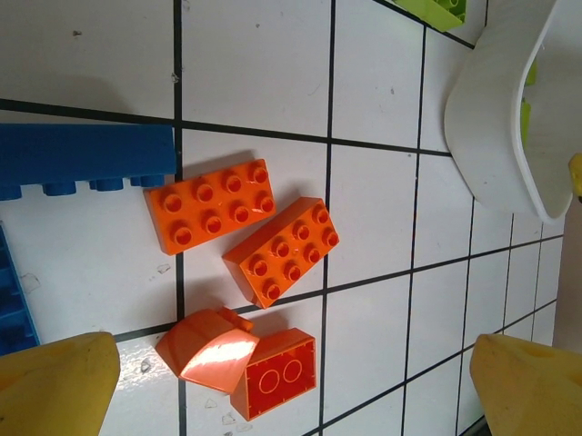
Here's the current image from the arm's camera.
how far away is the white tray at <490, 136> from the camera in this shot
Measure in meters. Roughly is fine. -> approximately 0.27 m
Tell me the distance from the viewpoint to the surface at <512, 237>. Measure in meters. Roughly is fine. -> approximately 0.42 m
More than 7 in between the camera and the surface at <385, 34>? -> yep
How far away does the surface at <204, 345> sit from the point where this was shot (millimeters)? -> approximately 158 mm
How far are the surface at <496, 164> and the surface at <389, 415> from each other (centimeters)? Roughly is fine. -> approximately 23 cm
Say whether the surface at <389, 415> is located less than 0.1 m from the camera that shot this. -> nope
